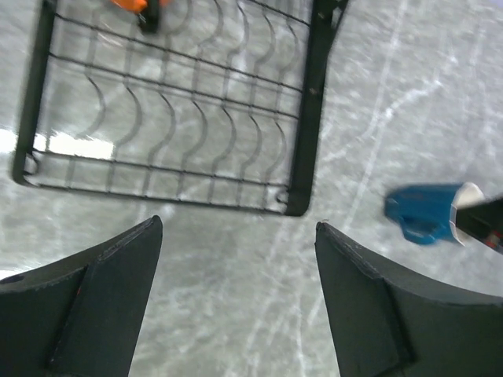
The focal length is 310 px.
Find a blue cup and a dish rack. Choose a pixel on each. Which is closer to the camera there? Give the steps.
Blue cup: pixel (423, 210), depth ≈ 43.2 cm
Dish rack: pixel (198, 111), depth ≈ 36.7 cm
Depths: 36.7 < 43.2
Closer to the camera: dish rack
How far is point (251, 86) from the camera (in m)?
0.395
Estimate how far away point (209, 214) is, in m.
0.377
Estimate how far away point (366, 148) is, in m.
0.481
